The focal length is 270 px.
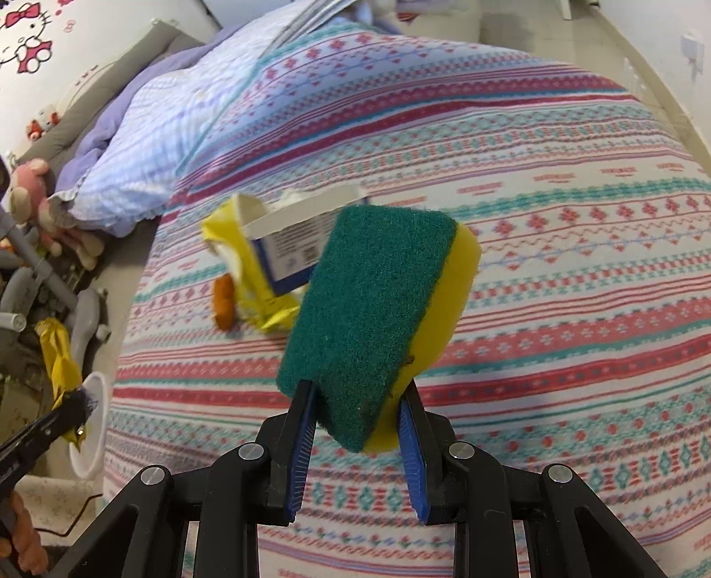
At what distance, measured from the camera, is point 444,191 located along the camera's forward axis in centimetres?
25.0

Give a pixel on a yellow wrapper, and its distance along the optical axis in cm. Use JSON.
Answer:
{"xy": [258, 294], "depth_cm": 22.3}

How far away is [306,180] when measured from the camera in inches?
12.79

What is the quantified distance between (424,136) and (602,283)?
0.756ft

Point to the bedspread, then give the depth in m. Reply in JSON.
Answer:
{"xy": [556, 267], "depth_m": 0.182}

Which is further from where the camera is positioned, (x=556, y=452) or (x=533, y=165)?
(x=533, y=165)

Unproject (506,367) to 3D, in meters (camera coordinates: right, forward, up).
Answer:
(0.102, 0.172, -0.048)

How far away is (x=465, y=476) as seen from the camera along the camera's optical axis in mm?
60

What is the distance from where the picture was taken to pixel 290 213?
20.3 centimetres

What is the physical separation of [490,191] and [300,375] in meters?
0.222

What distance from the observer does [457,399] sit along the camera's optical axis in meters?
0.177

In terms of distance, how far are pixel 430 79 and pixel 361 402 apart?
1.120 ft

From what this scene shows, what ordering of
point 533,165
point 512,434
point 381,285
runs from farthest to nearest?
point 533,165
point 512,434
point 381,285

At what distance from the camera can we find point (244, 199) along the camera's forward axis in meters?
0.230

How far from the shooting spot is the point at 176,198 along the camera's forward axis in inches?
16.66

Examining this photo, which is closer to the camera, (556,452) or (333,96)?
(556,452)

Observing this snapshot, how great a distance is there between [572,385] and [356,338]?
153mm

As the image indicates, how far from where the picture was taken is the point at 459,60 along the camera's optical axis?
245mm

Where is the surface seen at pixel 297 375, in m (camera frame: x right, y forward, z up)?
(-0.022, 0.117, -0.033)
